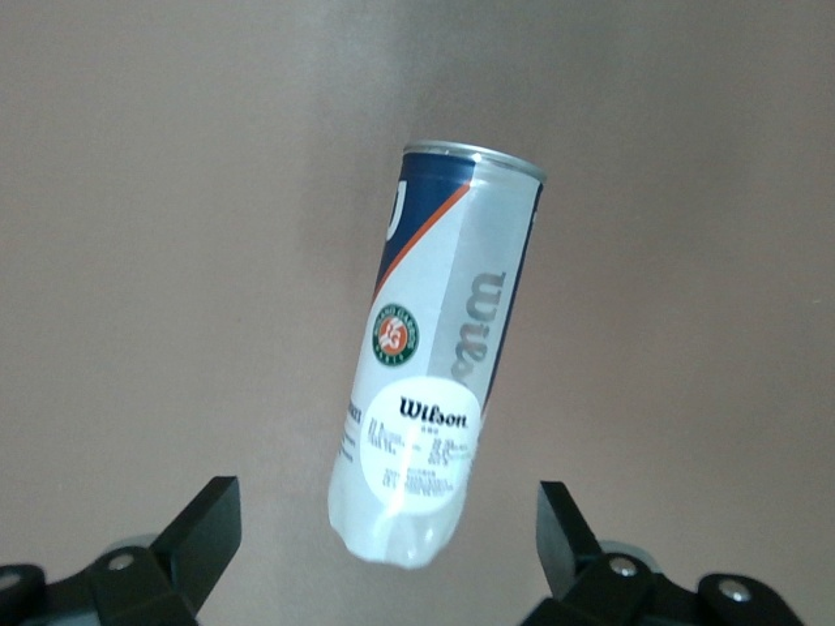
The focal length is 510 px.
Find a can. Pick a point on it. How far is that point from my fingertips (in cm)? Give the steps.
Where the fingertips would meet: pixel (389, 509), depth ≈ 16.4 cm
Can: pixel (465, 198), depth ≈ 22.8 cm
Ahead = object depth - fingertip depth = 22.8 - 16.4 = 6.4 cm
Right of the fingertips ≈ 3.0 cm
Down from the fingertips ≈ -11.6 cm
Straight-line distance = sqrt(ahead^2 + right^2 + down^2) = sqrt(6.4^2 + 3.0^2 + (-11.6)^2) = 13.6 cm
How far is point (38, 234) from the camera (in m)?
0.289
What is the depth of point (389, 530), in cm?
25.3
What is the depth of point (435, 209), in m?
0.232
